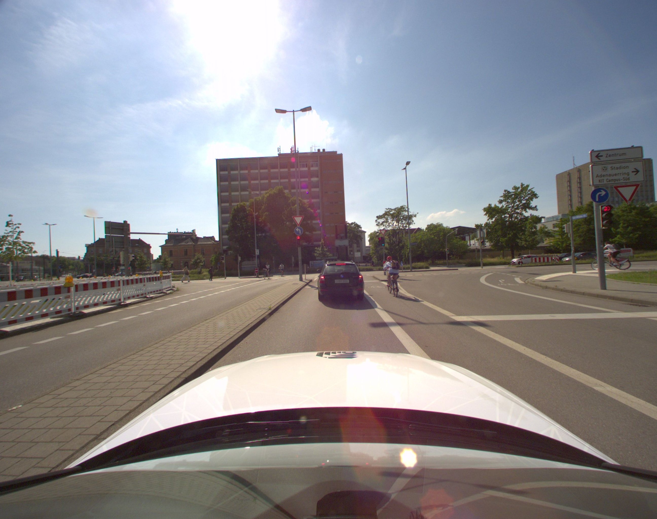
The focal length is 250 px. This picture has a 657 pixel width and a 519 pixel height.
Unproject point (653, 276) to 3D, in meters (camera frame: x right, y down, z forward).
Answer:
(13.95, 0.79, 10.70)

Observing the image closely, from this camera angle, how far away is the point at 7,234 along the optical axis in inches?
692

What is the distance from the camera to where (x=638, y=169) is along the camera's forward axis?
354 inches

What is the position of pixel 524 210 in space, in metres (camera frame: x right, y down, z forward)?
(37.36, -9.10, 47.96)

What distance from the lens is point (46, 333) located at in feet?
21.1

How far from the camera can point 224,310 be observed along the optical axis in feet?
23.2

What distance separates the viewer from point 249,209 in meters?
54.8

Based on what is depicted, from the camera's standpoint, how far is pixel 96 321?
7471 millimetres

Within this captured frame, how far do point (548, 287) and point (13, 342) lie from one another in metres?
17.8

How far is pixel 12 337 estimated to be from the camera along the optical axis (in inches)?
246

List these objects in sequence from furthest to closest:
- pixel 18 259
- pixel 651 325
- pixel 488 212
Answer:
pixel 488 212, pixel 18 259, pixel 651 325

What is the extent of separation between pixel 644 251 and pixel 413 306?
6701 cm

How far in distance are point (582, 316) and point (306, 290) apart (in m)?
9.63

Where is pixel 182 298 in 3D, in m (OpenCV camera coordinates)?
(-7.38, 1.95, 12.05)

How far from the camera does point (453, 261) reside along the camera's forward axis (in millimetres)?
47912

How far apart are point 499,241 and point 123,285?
6007 centimetres

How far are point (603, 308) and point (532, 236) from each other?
5167cm

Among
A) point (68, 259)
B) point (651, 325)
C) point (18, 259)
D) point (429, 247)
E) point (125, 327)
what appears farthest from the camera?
point (68, 259)

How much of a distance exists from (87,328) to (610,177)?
17.7m

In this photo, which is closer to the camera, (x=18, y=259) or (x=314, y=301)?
(x=314, y=301)

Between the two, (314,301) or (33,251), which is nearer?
(314,301)

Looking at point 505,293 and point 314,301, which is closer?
point 314,301

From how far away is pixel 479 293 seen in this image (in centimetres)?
1016
